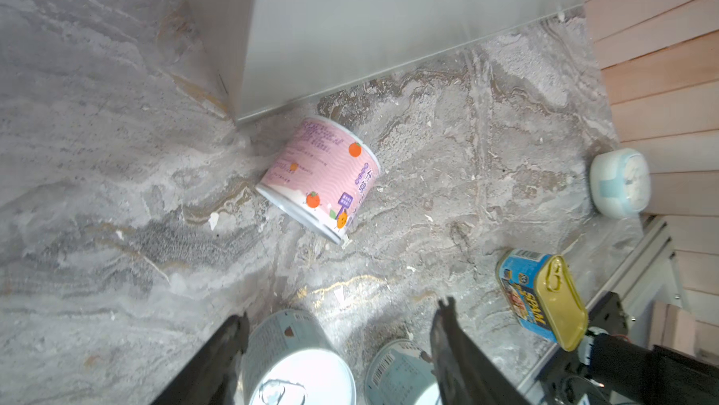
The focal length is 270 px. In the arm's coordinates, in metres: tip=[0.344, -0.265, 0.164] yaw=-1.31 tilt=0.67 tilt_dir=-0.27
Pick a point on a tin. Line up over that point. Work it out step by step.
Tin: pixel (401, 382)
Where the gripper would land: (269, 252)
Error right in the image ~ 0.105 m
Error up in the image ~ -0.100 m
Image right, in the arm's axes = (cos(yaw), sin(yaw)) = (cos(-1.31), sin(-1.31)) = (0.258, -0.966)
Image up, in the arm's axes = (-sin(yaw), cos(yaw)) = (0.966, 0.258)
Move = error right * image right + error up * image up = 0.105 * (0.258, -0.966) + (-0.100) * (0.966, 0.258) = (-0.070, -0.127) m
New position = tip + move = (0.344, -0.265) + (-0.070, -0.127) = (0.274, -0.392) m
Distance to move = sqrt((-0.070)**2 + (-0.127)**2) = 0.145 m
Lined up before the move (within 0.02 m)? 0.145 >= 0.02, so no
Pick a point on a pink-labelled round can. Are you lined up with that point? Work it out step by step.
Pink-labelled round can: pixel (318, 180)
Where the gripper would land: (269, 252)
Error right in the image ~ 0.020 m
Error up in the image ~ 0.054 m
Image right, in the arm's axes = (cos(yaw), sin(yaw)) = (cos(-1.31), sin(-1.31)) = (0.258, -0.966)
Image up, in the arm's axes = (-sin(yaw), cos(yaw)) = (0.966, 0.258)
Move = error right * image right + error up * image up = 0.020 * (0.258, -0.966) + 0.054 * (0.966, 0.258) = (0.057, -0.005) m
New position = tip + move = (0.344, -0.265) + (0.057, -0.005) = (0.401, -0.270) m
Distance to move = sqrt(0.057**2 + (-0.005)**2) = 0.057 m
Lined up (within 0.02 m)? 0.057 >= 0.02, so no
